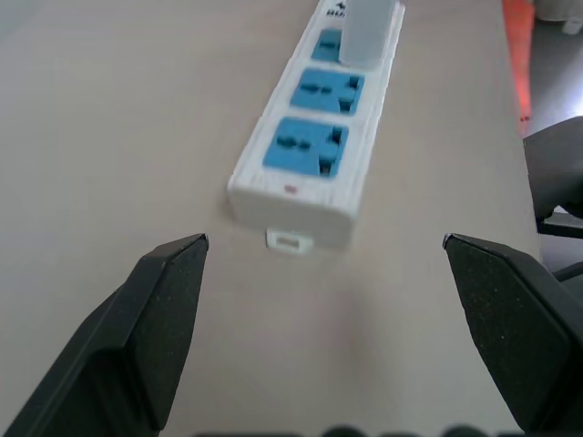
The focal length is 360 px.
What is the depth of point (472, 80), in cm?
22.9
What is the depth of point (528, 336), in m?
0.067
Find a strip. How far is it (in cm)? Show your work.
Pixel: (319, 137)
Edge pixels: (268, 102), (376, 127)
Apparent span = √((376 − 268)² + (127 − 102)²) = 111 px
Actual span ≈ 5.3 cm
Depth = focal length × actual span ÷ apparent span = 360 × 5.3 ÷ 111 = 17.2 cm
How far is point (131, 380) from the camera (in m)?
0.061
